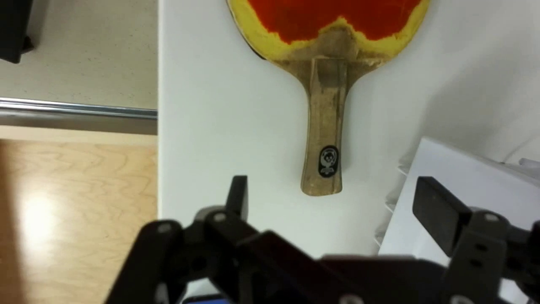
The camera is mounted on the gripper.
estimated depth of the point at (298,30):
20.0 cm.
the point at (461,159) depth value:
20.6 cm.
closest between the point at (32,15) and the point at (346,90):
The point at (346,90).
depth order the point at (450,154) vs the point at (488,85) - farther:
The point at (488,85).
measured depth of the point at (426,46):
23.9 cm.
